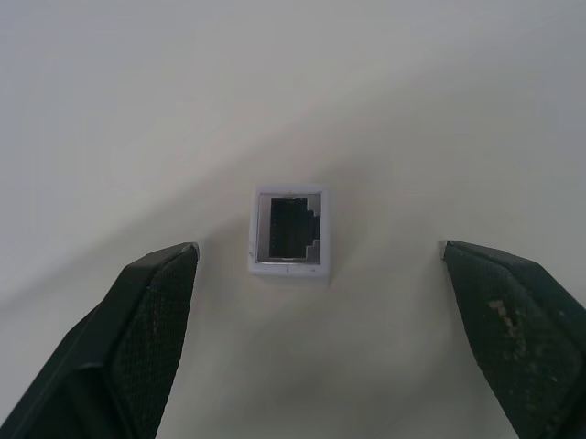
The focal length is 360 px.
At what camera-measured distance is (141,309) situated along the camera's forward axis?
6.5 cm

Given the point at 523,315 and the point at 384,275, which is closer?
the point at 523,315

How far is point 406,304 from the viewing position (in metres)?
0.108

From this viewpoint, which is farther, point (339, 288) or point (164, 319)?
point (339, 288)

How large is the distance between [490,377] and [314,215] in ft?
0.185

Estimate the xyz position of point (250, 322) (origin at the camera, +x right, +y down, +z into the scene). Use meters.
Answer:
(-0.013, 0.030, 0.108)

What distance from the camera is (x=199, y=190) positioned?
0.407 feet

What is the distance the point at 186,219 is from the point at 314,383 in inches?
2.58

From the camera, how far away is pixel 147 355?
6.7cm

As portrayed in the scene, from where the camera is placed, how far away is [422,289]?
0.109 m

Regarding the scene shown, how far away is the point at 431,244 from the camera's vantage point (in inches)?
4.44

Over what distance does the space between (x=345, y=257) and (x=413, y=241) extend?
0.022 m

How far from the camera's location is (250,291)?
110 millimetres

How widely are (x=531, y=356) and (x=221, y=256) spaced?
84 mm

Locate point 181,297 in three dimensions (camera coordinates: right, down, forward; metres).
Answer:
(-0.028, 0.019, 0.089)

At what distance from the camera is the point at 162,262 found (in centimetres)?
7.9

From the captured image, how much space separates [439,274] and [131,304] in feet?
0.283

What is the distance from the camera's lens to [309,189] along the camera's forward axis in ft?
0.336

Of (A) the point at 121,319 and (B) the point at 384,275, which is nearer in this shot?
(A) the point at 121,319

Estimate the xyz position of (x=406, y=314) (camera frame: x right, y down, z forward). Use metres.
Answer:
(0.034, 0.028, 0.107)

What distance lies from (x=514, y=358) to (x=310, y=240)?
0.054m
